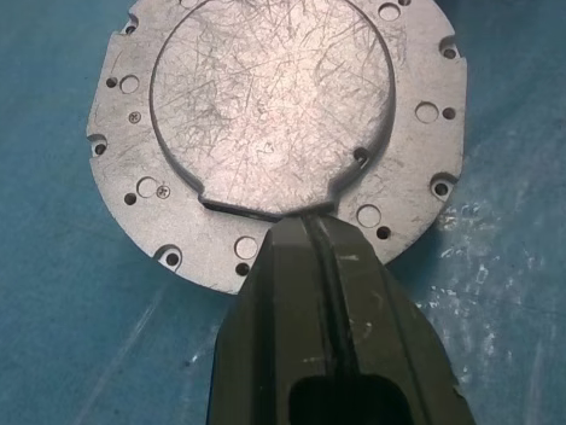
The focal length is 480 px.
Where along the depth axis is the lid located at x=276, y=98, counting from the camera in cm? Round it. 11cm
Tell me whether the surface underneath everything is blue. Yes, the surface underneath is blue.
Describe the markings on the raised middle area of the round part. It is covered in many fine scratches running in different directions.
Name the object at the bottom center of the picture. A dark gripper finger
